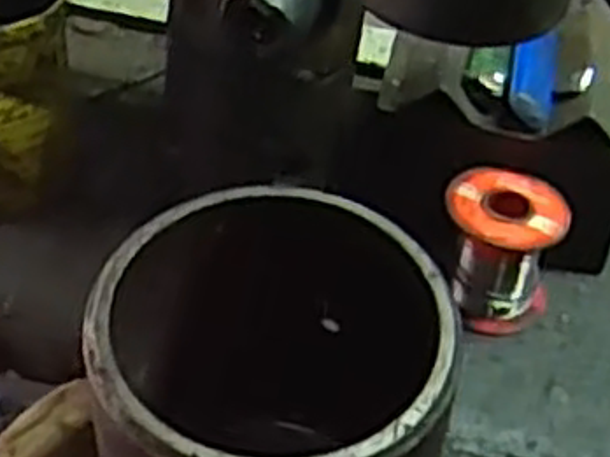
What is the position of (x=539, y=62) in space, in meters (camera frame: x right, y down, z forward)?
(0.109, -0.078, 0.524)

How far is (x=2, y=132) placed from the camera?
20.00 inches

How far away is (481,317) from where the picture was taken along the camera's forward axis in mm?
525

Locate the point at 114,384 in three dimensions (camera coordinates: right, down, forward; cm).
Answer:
(-5.4, 4.4, 32.1)

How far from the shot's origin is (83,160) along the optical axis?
0.577 meters

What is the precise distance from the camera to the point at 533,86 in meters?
0.512

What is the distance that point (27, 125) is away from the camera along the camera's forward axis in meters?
0.512

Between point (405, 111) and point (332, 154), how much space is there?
0.131 ft

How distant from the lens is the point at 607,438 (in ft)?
1.578

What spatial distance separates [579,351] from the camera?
0.514 m

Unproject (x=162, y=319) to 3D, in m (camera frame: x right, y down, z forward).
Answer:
(-0.049, 0.031, 0.388)

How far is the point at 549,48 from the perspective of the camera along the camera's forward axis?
0.537 m

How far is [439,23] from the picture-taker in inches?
16.15
